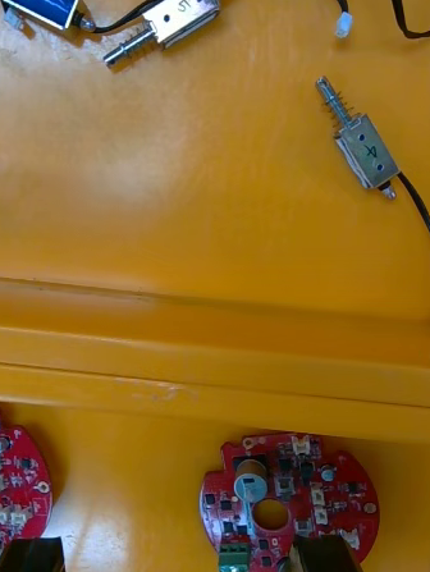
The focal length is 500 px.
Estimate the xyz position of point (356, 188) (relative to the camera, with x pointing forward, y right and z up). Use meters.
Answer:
(0.240, 0.065, 0.045)

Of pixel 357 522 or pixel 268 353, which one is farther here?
pixel 357 522

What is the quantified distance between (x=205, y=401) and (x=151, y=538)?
12.8 cm

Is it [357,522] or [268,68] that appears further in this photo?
[357,522]

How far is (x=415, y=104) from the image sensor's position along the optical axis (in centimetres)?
23.5

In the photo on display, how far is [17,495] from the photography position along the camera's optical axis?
0.245 metres

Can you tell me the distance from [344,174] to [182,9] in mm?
100

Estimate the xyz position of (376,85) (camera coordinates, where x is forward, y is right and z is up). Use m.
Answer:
(0.233, 0.072, 0.089)

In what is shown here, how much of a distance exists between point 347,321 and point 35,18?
0.646 ft

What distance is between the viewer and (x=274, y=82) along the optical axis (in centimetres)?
23.1

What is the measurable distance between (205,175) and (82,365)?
4.18 inches

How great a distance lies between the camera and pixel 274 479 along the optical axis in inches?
10.00

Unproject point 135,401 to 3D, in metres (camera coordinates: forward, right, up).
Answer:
(0.187, -0.030, -0.044)

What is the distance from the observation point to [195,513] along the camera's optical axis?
265 millimetres

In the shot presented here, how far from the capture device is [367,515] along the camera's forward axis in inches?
9.95

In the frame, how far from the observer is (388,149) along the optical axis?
0.224 m

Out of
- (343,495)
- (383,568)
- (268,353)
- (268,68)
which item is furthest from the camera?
(383,568)

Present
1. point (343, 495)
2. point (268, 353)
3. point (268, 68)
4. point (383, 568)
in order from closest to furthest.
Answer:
point (268, 353)
point (268, 68)
point (343, 495)
point (383, 568)

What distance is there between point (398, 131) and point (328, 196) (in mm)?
42

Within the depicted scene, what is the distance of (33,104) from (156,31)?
0.065 metres

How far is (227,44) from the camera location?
228 millimetres

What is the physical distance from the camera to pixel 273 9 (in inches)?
8.91
